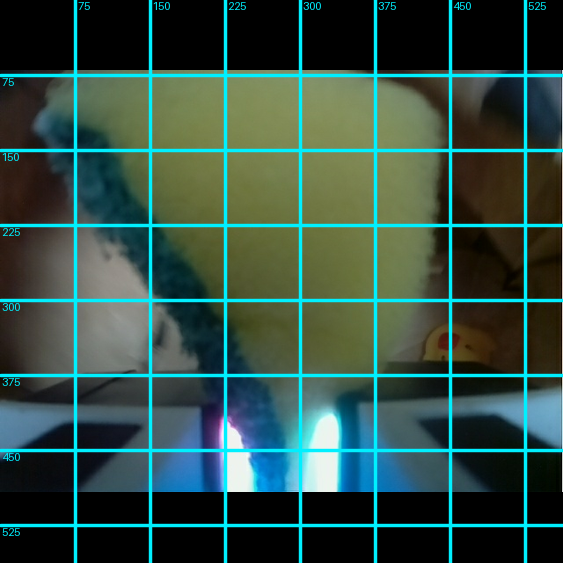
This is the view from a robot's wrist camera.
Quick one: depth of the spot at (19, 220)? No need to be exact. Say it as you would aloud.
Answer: fifteen centimetres
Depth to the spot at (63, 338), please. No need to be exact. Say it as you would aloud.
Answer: sixteen centimetres
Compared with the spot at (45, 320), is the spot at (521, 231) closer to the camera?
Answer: yes
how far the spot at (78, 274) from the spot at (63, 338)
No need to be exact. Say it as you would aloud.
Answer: four centimetres
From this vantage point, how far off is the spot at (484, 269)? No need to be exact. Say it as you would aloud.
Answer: fifteen centimetres
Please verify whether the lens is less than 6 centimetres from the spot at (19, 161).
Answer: no
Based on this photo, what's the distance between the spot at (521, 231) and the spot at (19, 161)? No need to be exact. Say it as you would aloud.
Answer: twenty-three centimetres
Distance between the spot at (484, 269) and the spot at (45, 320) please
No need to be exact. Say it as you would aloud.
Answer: twenty-four centimetres
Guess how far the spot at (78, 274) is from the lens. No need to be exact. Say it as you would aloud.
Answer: sixteen centimetres
